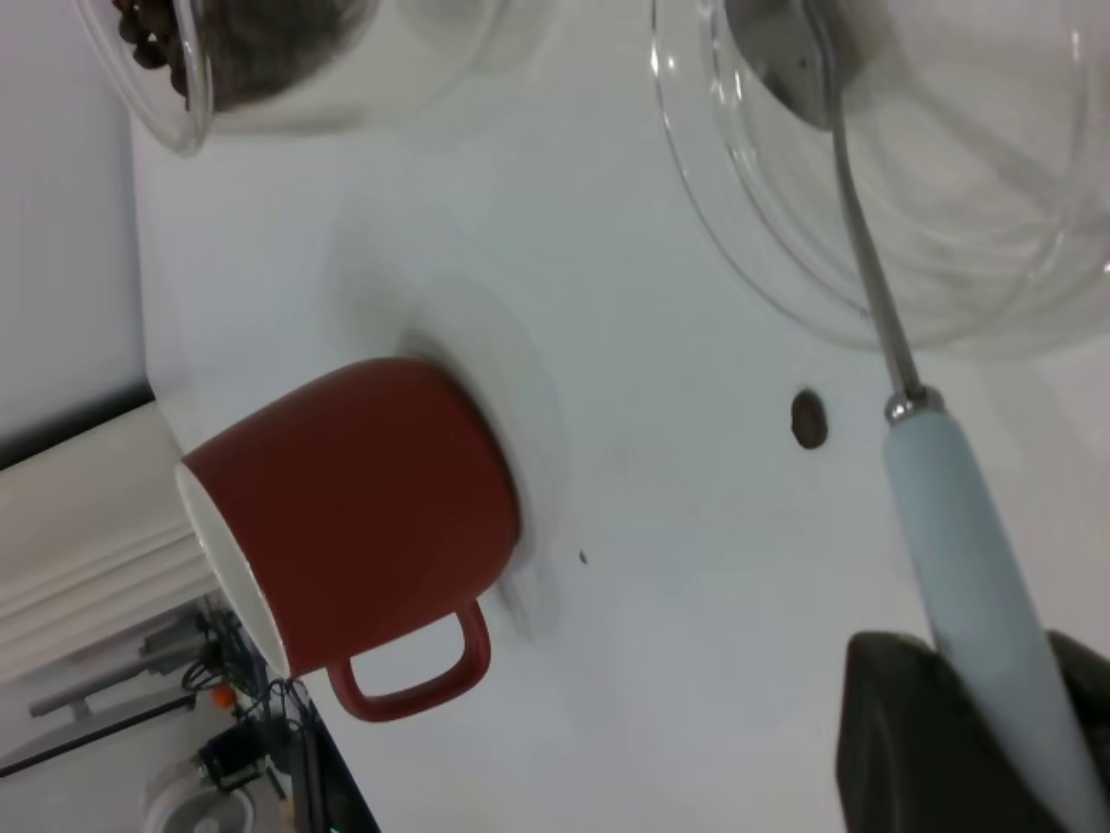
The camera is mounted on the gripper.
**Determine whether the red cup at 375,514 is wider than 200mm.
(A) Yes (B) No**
B

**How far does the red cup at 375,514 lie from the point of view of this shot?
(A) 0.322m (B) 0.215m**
A

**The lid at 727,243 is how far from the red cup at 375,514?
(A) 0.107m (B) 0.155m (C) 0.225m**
B

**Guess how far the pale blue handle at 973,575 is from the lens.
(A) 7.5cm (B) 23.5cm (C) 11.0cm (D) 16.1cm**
C

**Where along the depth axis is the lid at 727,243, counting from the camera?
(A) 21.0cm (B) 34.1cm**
A

